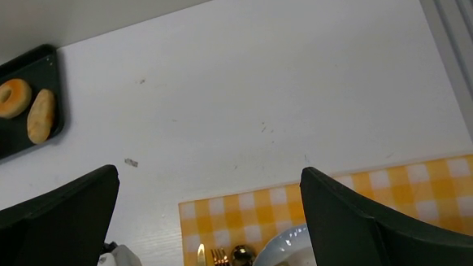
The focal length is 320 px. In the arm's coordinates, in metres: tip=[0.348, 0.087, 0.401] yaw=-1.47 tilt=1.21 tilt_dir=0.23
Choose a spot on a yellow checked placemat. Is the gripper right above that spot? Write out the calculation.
Yellow checked placemat: at (432, 191)
Going straight down, the gripper lands at: (294, 218)
Error right in the picture ≈ 0.190 m
Error up in the picture ≈ 0.032 m
Picture right, in the arm's axes = (cos(yaw), sin(yaw)) = (cos(-1.47), sin(-1.47)) = (0.101, -0.995)
Picture up, in the arm's axes = (-sin(yaw), cos(yaw)) = (0.995, 0.101)
Move = error right · picture right + error up · picture up = 0.190 · (0.101, -0.995) + 0.032 · (0.995, 0.101) = (0.051, -0.186) m
New position = tip + move = (0.348, 0.087) + (0.051, -0.186) = (0.399, -0.099) m
Length of the move = √(0.051² + (-0.186)²) = 0.193 m
Lined up (within 0.02 m)? 0.193 ≥ 0.02, so no
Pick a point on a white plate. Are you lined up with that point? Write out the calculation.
White plate: at (291, 246)
Going straight down, the gripper lands at: (294, 218)
Error right in the picture ≈ -0.004 m
Error up in the picture ≈ -0.040 m
Picture right, in the arm's axes = (cos(yaw), sin(yaw)) = (cos(-1.47), sin(-1.47)) = (0.101, -0.995)
Picture up, in the arm's axes = (-sin(yaw), cos(yaw)) = (0.995, 0.101)
Move = error right · picture right + error up · picture up = -0.004 · (0.101, -0.995) + (-0.040) · (0.995, 0.101) = (-0.040, 0.000) m
New position = tip + move = (0.348, 0.087) + (-0.040, 0.000) = (0.308, 0.087) m
Length of the move = √((-0.040)² + 0.000²) = 0.040 m
Lined up (within 0.02 m)? 0.040 ≥ 0.02, so no
